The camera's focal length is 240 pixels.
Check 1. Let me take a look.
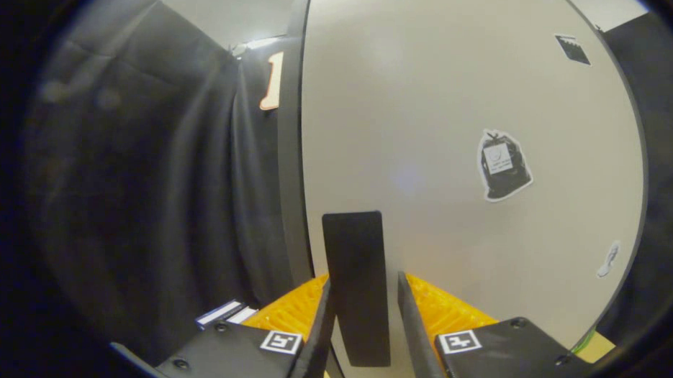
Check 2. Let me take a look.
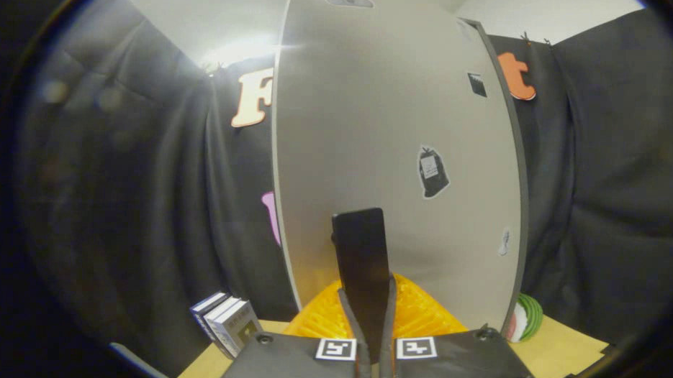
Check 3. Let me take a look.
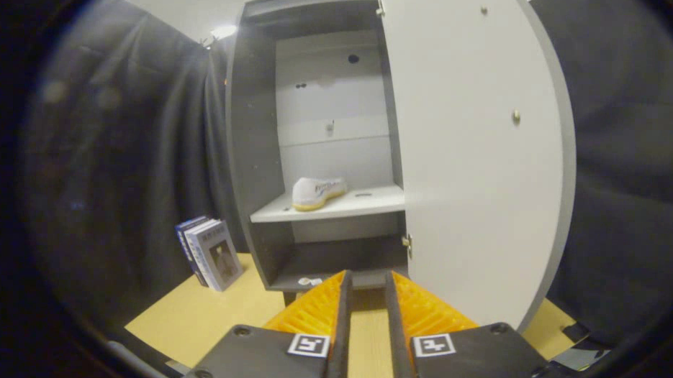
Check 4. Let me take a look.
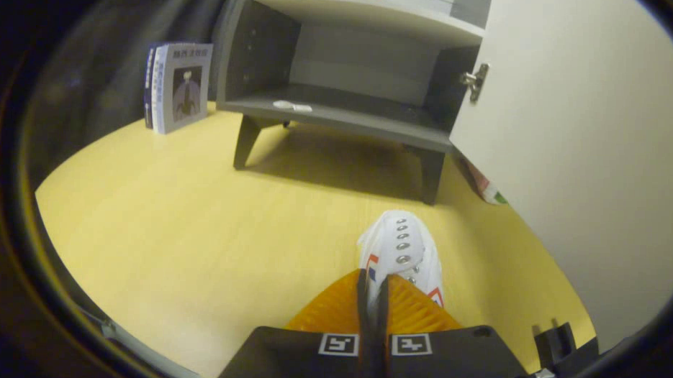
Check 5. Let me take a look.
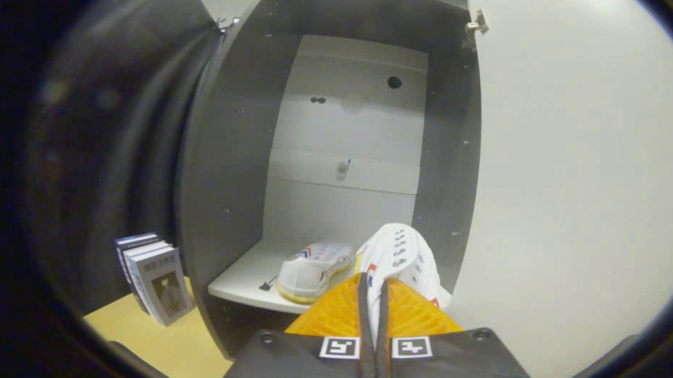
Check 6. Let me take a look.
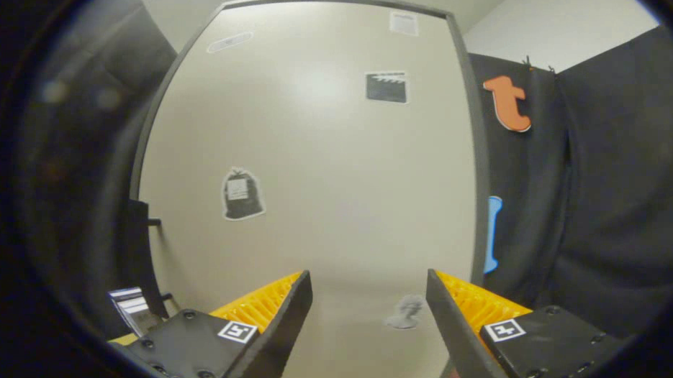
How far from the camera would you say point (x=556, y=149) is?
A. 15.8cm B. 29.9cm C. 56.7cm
C
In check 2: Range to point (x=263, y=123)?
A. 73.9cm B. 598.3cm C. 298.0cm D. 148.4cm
A
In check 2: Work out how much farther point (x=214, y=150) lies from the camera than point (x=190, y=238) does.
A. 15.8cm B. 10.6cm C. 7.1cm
B
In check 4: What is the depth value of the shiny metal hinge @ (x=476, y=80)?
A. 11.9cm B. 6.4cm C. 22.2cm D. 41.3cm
C
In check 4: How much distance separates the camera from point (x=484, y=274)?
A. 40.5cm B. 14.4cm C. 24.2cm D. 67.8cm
C
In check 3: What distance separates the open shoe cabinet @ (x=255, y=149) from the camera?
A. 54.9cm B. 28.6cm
A
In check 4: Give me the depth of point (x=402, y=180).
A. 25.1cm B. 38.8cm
B
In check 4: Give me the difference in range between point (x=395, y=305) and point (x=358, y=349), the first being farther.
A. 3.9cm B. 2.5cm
A
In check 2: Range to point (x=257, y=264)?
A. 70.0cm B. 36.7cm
A
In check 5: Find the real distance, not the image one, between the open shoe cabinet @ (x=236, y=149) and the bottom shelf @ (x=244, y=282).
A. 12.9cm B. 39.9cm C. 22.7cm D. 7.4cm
C
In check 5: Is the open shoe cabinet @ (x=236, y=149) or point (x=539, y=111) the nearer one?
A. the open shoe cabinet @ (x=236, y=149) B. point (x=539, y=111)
B
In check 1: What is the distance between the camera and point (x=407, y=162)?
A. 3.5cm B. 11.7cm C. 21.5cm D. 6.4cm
B
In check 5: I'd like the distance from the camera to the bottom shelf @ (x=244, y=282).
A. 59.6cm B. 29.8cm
B
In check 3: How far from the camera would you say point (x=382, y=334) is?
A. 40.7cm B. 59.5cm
A
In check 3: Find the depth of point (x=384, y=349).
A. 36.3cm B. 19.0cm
A
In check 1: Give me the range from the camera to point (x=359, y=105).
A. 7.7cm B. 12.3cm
B
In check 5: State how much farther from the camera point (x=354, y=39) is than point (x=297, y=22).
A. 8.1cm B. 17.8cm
A
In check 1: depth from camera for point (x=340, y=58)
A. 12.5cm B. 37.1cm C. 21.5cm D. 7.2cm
A
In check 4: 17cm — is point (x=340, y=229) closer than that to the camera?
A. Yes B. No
B
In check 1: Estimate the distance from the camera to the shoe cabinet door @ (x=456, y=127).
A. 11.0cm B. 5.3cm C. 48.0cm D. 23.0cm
A
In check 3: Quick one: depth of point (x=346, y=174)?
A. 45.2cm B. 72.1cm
B
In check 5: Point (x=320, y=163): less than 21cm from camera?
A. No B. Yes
A
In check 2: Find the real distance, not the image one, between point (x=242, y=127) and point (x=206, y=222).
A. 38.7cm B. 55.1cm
A
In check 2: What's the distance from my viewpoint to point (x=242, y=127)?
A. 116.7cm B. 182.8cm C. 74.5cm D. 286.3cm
C
